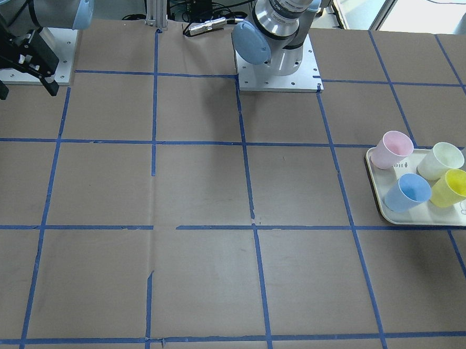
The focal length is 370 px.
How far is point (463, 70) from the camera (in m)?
1.159
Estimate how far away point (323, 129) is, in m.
1.023
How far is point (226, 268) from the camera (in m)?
0.811
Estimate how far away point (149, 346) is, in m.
0.731
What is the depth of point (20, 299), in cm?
76.1
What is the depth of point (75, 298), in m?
0.768
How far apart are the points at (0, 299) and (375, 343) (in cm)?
77.5
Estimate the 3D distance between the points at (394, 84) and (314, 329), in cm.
78.7
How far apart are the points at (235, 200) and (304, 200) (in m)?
0.173
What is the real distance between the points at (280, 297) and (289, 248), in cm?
11.3
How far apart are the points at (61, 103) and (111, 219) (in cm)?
38.6
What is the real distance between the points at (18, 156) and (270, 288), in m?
0.690
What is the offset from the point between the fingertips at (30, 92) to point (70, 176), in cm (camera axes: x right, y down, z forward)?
-3.6, 13.4, 33.0
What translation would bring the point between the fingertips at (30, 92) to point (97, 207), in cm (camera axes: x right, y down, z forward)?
3.8, 20.9, 29.4
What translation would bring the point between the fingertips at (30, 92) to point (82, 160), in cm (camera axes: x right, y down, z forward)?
-1.3, 9.5, 35.7
